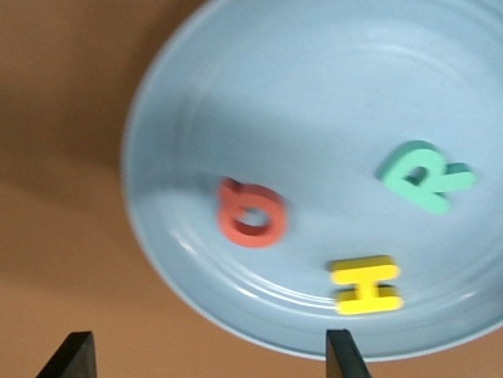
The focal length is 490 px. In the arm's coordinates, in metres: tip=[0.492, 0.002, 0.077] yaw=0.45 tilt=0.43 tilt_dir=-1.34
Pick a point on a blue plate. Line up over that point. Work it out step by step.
Blue plate: pixel (378, 27)
Spot straight below the gripper: (231, 221)
Error right in the picture ≈ 0.056 m
Error up in the picture ≈ 0.088 m
Picture right, in the arm's axes = (cos(yaw), sin(yaw)) = (cos(0.45), sin(0.45)) = (0.900, 0.435)
Picture up, in the arm's axes = (-sin(yaw), cos(yaw)) = (-0.435, 0.900)
Move = error right × picture right + error up × picture up = 0.056 × (0.900, 0.435) + 0.088 × (-0.435, 0.900) = (0.012, 0.104) m
Goal = tip + move = (0.492, 0.002) + (0.012, 0.104) = (0.504, 0.106) m
Distance to move = √(0.012² + 0.104²) = 0.105 m
Already lined up (within 0.02 m)? 0.105 ≥ 0.02, so no
